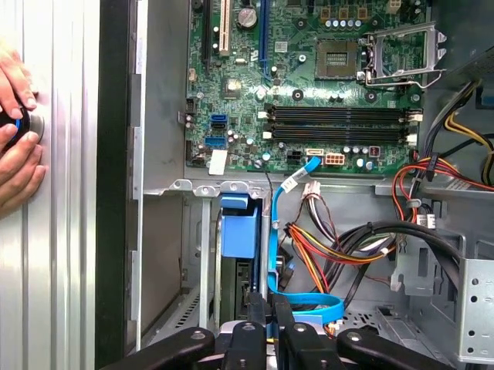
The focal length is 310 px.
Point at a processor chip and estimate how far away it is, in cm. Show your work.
Location: (336, 55)
Edges: (316, 59), (357, 61)
Apparent size = sqrt((357 - 316)**2 + (61 - 59)**2) = 41 px
Actual size ~ 4.3 cm
Depth = focal length * actual size / apparent size = 310 * 4.3 / 41 = 32.5 cm
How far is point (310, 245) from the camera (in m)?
0.279
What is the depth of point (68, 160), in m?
0.382
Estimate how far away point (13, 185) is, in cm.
35.6
